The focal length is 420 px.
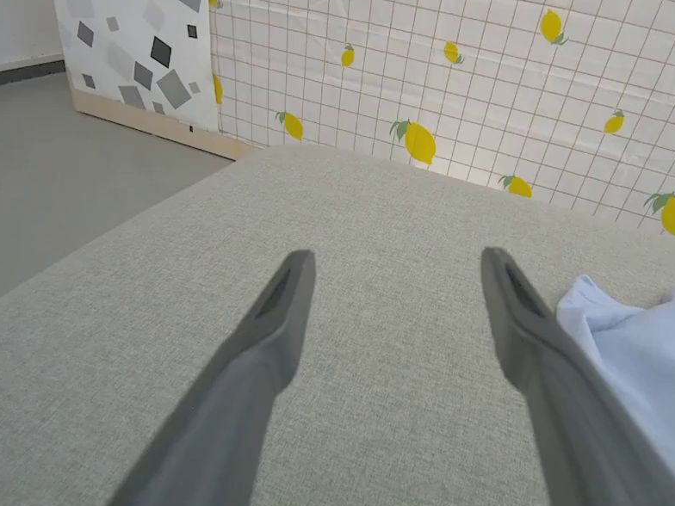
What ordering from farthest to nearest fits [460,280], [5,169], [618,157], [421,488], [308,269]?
1. [5,169]
2. [618,157]
3. [460,280]
4. [421,488]
5. [308,269]

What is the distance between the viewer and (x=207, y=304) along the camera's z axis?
10.98 inches

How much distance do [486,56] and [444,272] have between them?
2.260 ft

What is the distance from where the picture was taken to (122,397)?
0.226 meters

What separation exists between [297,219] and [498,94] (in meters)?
0.679

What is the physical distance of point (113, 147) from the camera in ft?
4.112

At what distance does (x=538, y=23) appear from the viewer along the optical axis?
743 millimetres

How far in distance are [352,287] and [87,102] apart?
1407 mm

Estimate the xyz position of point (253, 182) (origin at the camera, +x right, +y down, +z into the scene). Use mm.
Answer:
(-83, -72, 428)

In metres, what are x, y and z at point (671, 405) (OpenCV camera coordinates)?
(0.190, 0.088, 0.220)

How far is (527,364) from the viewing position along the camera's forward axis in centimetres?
7.6

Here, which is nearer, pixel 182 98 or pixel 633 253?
pixel 633 253

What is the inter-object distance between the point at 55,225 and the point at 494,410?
3.308 feet

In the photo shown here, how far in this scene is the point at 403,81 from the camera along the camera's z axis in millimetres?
909

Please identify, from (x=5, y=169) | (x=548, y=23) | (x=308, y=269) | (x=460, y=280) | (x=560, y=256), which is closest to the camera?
(x=308, y=269)

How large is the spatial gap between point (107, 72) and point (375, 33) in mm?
836

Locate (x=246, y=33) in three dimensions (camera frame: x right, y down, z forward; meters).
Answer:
(-0.217, -0.529, 1.004)

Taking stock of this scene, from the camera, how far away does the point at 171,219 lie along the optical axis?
1.190 feet

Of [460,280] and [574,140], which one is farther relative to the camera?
[574,140]

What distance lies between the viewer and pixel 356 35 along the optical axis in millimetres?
900

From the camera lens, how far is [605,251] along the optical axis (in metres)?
0.354

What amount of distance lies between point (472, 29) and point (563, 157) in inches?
13.09
